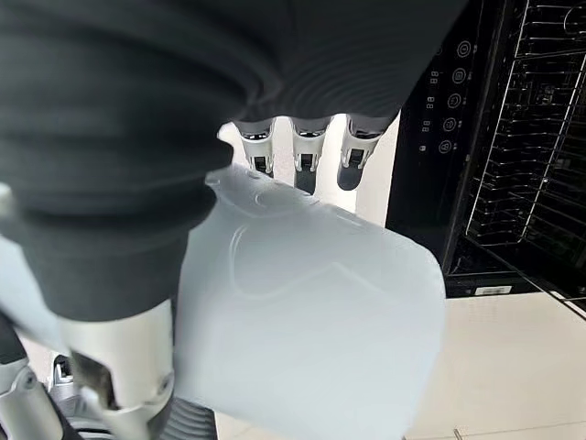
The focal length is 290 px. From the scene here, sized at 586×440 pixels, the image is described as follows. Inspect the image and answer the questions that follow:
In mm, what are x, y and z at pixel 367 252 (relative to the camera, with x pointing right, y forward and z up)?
(33, 106, -6)

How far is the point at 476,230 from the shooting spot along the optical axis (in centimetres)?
43.9

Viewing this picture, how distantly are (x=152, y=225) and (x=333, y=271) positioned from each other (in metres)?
0.062

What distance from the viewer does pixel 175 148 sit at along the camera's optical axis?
5.8cm

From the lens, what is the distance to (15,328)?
97 millimetres

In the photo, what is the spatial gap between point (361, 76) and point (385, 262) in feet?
0.207

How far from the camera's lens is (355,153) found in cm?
14.6

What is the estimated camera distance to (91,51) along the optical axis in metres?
0.042

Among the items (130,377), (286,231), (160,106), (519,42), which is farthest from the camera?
(519,42)

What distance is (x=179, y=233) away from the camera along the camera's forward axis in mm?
68

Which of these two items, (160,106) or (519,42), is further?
(519,42)

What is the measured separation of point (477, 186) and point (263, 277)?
0.424 metres

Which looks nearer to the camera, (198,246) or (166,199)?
(166,199)

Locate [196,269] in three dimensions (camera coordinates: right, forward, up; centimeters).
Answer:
(-2.8, 10.0, -1.2)

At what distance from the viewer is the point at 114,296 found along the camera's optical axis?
66 mm

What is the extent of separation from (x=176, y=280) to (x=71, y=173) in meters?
0.037

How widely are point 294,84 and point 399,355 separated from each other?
0.093 meters

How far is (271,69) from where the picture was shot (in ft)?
0.210

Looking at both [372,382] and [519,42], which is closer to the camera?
[372,382]

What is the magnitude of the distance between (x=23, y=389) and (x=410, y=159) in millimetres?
408

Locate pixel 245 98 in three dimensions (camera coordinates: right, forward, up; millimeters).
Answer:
(-8, 66, 31)

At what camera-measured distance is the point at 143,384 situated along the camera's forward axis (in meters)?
0.080

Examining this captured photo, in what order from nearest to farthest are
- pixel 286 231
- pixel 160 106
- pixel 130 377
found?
pixel 160 106 → pixel 130 377 → pixel 286 231
